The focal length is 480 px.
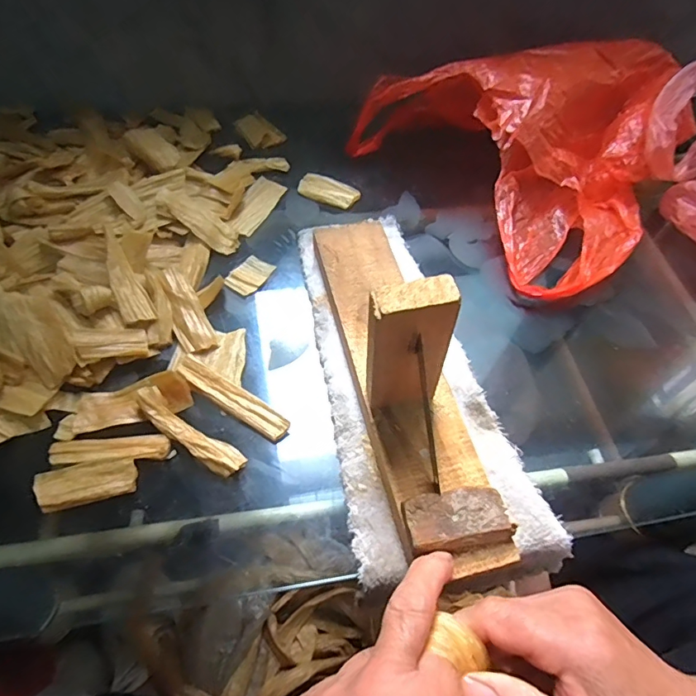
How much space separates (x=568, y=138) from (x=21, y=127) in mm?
544

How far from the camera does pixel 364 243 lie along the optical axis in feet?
1.297

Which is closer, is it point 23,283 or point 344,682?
point 344,682

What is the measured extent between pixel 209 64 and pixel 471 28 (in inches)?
10.94

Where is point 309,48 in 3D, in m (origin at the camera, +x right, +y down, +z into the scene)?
(-0.040, -0.308, 0.495)

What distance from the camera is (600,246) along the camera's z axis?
1.376 feet

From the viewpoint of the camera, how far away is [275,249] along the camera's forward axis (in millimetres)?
423

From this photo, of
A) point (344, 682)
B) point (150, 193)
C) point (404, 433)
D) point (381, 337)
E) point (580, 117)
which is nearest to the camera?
point (344, 682)

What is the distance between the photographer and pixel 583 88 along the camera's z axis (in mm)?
450

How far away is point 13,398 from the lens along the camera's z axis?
12.57 inches

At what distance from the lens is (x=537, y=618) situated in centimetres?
22.1

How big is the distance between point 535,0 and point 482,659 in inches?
23.30

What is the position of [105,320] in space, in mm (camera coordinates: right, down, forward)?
(-175, -20, 347)

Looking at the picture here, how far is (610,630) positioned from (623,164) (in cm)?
40.2

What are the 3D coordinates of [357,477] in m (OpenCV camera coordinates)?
(0.006, 0.082, 0.304)

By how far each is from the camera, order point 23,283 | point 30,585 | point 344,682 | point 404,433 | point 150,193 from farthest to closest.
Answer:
1. point 30,585
2. point 150,193
3. point 23,283
4. point 404,433
5. point 344,682

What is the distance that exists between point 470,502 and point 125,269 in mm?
292

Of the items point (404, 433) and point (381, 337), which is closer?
point (381, 337)

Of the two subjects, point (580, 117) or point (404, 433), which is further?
point (580, 117)

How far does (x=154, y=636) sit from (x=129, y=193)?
479 millimetres

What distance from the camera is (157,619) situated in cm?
55.6

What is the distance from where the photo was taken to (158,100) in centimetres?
52.1

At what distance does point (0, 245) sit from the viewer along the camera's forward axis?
1.206ft
